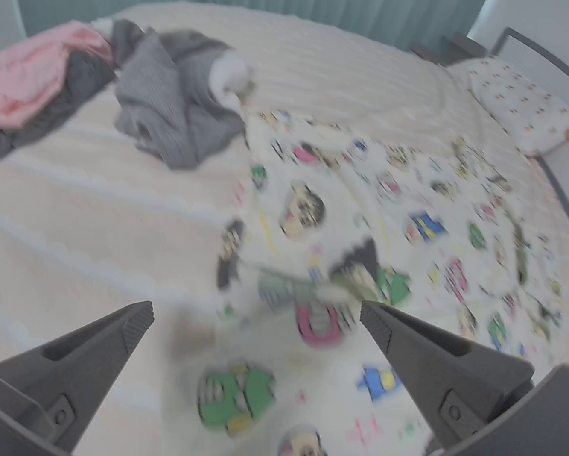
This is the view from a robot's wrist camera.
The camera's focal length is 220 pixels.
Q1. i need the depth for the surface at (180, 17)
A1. roughly 50.2 cm

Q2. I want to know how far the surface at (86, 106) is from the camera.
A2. roughly 21.6 cm

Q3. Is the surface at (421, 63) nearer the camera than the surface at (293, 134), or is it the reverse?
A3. the surface at (293, 134)

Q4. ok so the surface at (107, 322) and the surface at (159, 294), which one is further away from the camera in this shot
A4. the surface at (159, 294)

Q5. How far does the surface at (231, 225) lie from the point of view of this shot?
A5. roughly 18.6 cm

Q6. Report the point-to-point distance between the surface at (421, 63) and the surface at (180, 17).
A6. roughly 108.3 cm

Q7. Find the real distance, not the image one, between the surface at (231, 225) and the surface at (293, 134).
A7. roughly 13.4 cm

